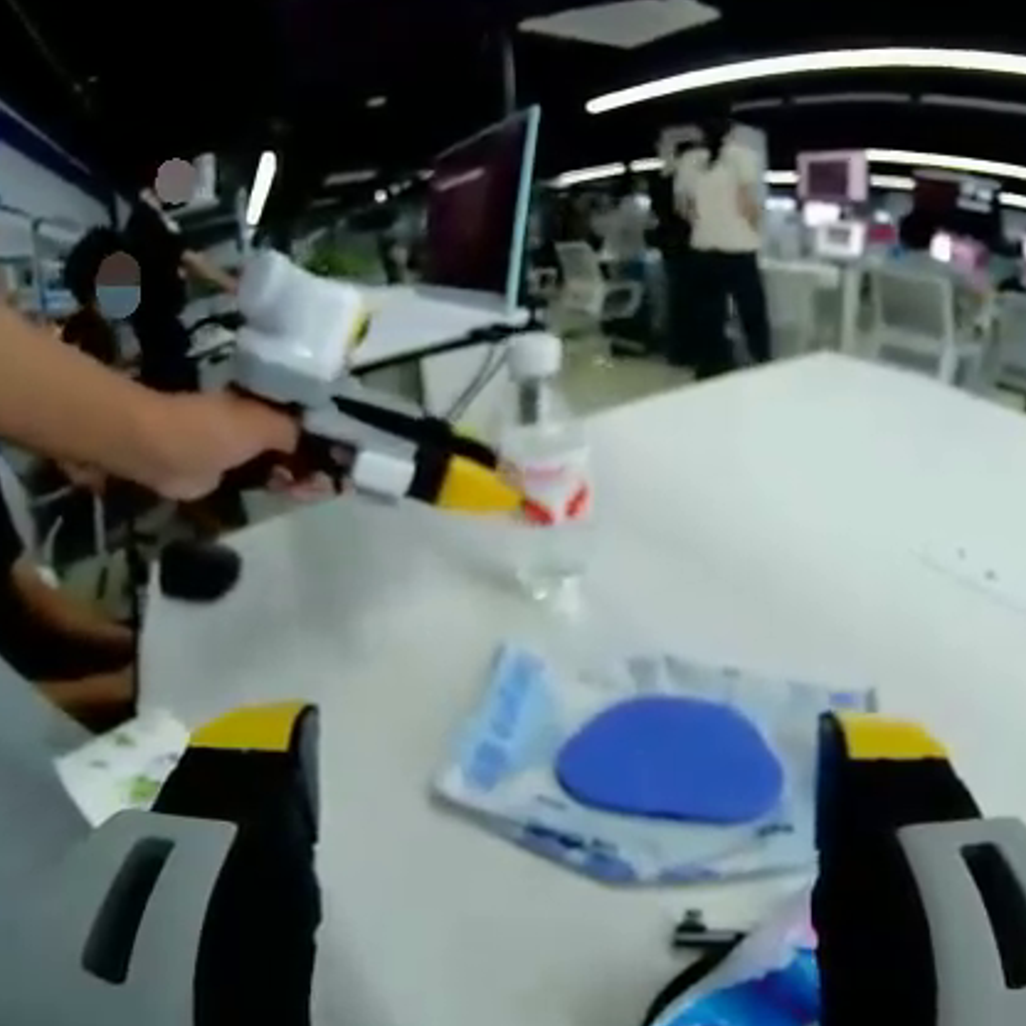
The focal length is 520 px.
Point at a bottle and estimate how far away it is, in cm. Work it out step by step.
Position in the image: (543, 445)
Edges: (510, 469), (589, 460)
Span in the image = √((589 - 510)² + (469 - 460)²) = 80 px
Actual span ≈ 4.6 cm
Distance from the camera = focal length × actual span / span in the image = 520 × 4.6 / 80 = 29.9 cm
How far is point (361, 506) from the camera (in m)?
0.501
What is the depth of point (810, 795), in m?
0.192
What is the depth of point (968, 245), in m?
2.126
